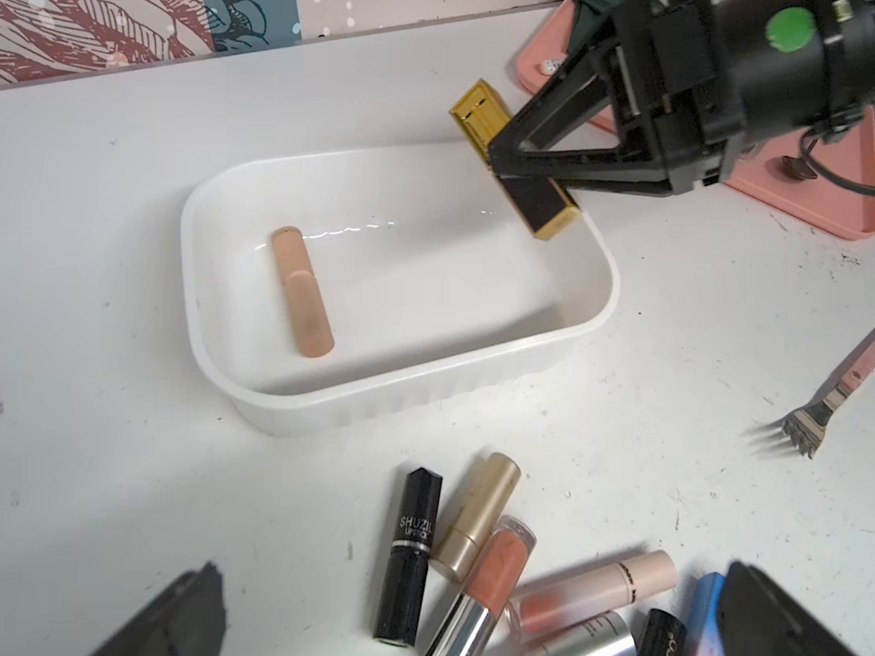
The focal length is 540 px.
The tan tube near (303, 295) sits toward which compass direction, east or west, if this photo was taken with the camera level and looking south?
east

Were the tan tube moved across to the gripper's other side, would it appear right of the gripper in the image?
yes

